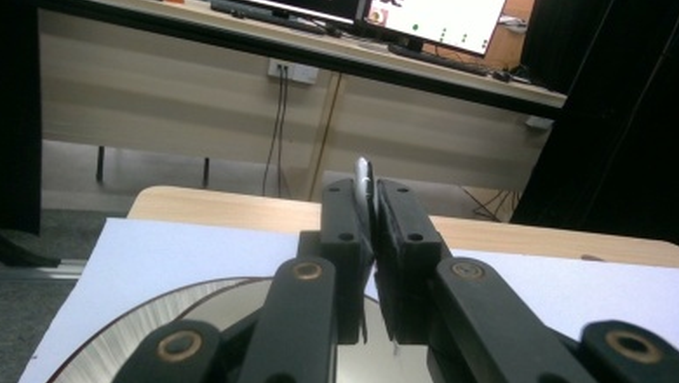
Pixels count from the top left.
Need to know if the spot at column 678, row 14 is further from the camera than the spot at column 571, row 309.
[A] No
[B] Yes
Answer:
[B] Yes
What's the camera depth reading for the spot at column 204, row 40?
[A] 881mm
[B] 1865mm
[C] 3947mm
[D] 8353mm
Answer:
[A] 881mm
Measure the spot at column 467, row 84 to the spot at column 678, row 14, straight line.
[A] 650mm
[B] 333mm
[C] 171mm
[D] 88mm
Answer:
[A] 650mm
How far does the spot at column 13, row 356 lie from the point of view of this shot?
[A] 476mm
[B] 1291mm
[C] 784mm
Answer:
[C] 784mm
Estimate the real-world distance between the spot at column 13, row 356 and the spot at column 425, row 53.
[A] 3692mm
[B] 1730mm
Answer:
[B] 1730mm
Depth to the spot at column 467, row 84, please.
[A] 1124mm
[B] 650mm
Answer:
[A] 1124mm
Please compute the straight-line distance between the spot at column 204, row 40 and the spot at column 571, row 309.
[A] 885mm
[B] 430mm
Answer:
[A] 885mm
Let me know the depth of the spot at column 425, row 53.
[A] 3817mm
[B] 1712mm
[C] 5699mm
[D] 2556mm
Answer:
[B] 1712mm
